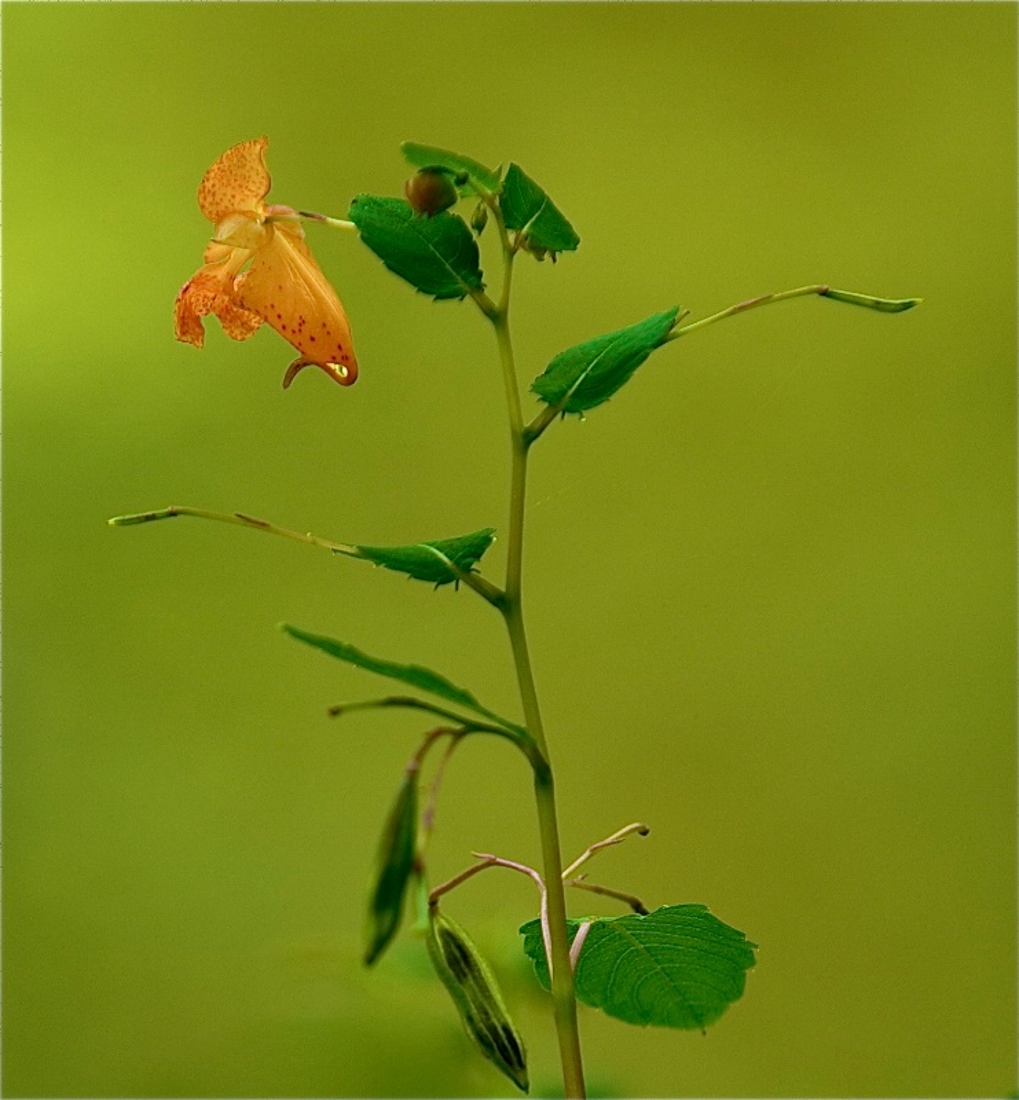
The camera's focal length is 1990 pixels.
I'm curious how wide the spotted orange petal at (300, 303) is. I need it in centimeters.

0.8

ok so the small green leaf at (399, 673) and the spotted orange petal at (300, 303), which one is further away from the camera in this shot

spotted orange petal

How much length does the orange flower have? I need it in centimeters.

2.9

